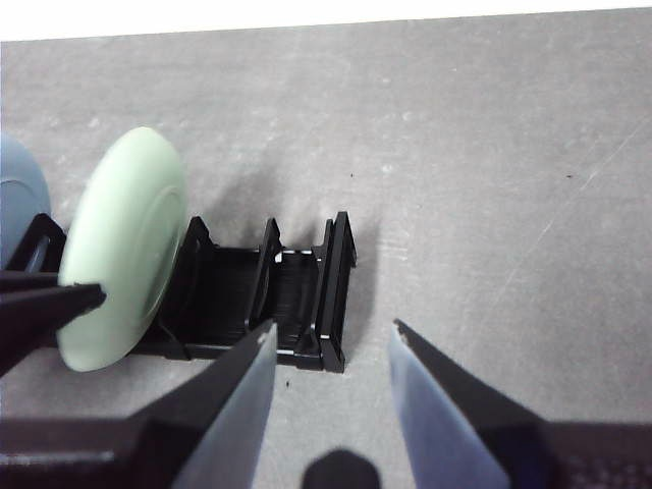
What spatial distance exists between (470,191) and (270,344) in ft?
1.33

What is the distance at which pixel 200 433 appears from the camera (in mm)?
73

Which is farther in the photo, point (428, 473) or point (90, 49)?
point (90, 49)

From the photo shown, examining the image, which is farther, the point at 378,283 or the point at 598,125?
the point at 598,125

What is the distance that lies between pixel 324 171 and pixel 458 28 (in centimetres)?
29.6

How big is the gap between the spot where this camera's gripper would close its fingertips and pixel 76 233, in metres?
0.23

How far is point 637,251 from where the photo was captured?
1.373ft

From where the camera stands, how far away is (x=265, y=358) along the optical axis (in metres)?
0.11

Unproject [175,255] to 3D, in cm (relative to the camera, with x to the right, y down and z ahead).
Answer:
(-13.8, 1.1, 40.1)

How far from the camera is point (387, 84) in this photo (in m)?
0.59

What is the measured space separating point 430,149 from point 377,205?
96 millimetres

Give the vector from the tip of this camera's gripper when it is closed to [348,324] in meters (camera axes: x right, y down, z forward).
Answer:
(0.014, 0.049, 0.289)

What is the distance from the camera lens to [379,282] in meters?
0.44

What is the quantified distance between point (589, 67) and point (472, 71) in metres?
0.14

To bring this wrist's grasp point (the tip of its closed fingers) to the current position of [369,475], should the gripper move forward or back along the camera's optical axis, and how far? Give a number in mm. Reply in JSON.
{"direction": "forward", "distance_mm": 221}

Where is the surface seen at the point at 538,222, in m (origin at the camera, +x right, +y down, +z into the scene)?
(0.199, -0.020, 0.450)

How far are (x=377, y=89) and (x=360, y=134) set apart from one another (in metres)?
0.08

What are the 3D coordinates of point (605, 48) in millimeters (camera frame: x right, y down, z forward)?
(333, -239, 564)

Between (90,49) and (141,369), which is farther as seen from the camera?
(90,49)

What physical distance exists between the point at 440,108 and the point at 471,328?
0.28 m

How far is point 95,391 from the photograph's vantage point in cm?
42.2

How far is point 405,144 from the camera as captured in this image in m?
0.53

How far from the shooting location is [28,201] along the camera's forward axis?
43.2 cm

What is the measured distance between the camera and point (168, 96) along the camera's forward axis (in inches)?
25.24

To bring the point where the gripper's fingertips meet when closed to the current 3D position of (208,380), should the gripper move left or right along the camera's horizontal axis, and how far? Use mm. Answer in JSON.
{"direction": "left", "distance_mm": 25}

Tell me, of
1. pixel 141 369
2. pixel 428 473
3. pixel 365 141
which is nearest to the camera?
pixel 428 473

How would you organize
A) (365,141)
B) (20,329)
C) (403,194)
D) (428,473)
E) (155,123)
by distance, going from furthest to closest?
(155,123)
(365,141)
(403,194)
(20,329)
(428,473)
